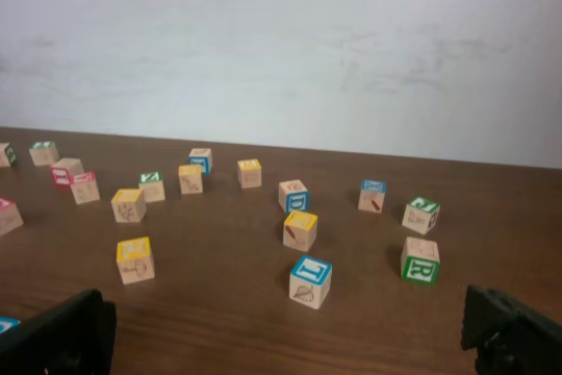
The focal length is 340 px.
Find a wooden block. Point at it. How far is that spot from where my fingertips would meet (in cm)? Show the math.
Where the fingertips would meet: pixel (270, 310), depth ≈ 9.5 cm
Wooden block: pixel (311, 271), depth ≈ 30.4 cm
Forward = object depth − fingertip depth = 30.4 − 9.5 = 20.9 cm
Right of the fingertips ≈ 3.7 cm
Down from the fingertips ≈ 4.2 cm
Straight-line distance = √(forward² + right² + down²) = √(20.9² + 3.7² + 4.2²) = 21.6 cm
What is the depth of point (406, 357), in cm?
26.6
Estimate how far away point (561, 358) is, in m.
0.061
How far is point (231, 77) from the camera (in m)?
0.590
